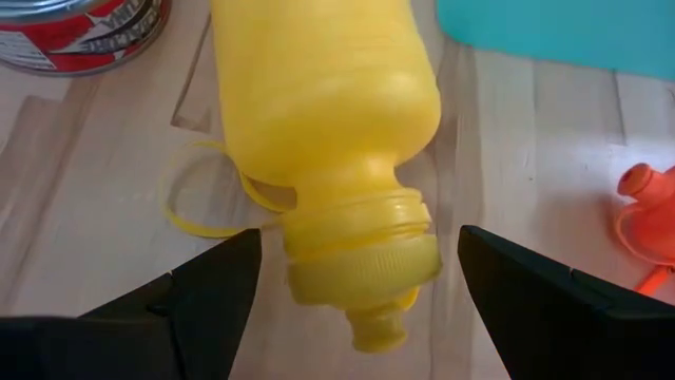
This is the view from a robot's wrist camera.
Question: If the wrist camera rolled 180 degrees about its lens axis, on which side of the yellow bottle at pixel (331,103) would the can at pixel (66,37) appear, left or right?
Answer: right

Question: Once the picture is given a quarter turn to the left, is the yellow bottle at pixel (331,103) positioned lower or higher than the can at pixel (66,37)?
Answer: higher

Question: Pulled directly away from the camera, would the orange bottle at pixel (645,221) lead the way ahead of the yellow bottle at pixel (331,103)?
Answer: yes

